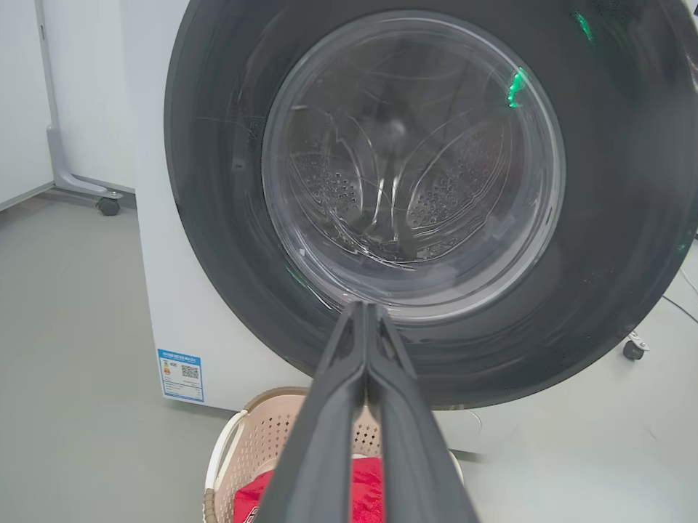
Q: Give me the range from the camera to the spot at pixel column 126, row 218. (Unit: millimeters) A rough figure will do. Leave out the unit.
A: 972
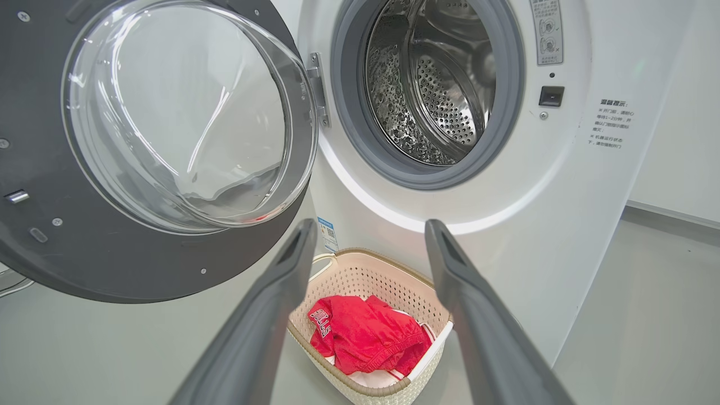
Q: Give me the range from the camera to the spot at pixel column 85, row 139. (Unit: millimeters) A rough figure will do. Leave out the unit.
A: 250
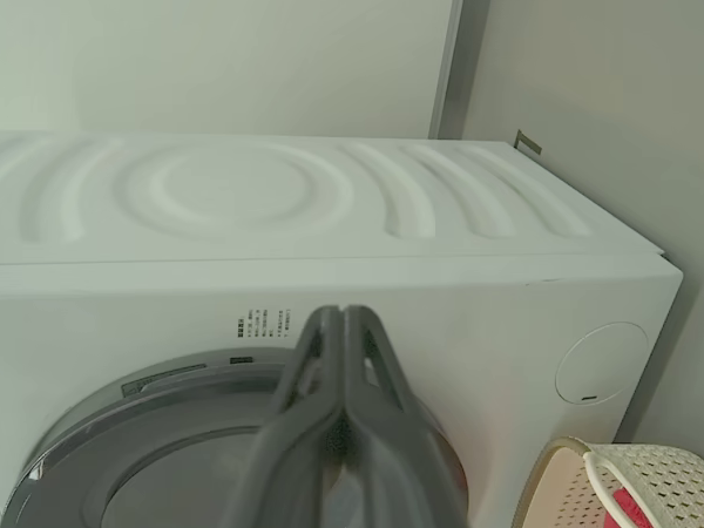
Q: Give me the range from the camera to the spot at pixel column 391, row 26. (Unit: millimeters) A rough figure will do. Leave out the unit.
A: 980
